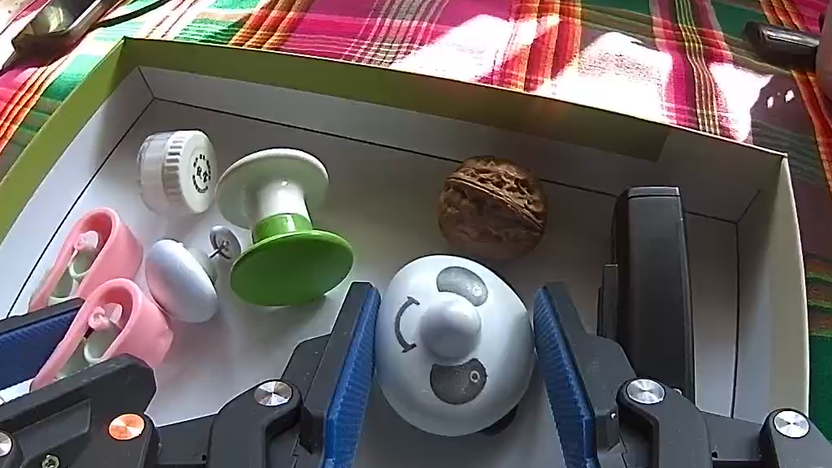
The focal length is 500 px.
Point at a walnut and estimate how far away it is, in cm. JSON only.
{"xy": [493, 205], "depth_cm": 12.8}
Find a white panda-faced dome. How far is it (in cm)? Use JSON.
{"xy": [452, 344], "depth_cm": 10.2}
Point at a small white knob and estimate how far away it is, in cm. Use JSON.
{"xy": [181, 279], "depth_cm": 11.6}
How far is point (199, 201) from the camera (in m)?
0.146
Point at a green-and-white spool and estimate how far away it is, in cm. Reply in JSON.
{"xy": [285, 227], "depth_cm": 12.1}
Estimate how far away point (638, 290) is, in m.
0.109
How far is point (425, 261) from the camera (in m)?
0.118
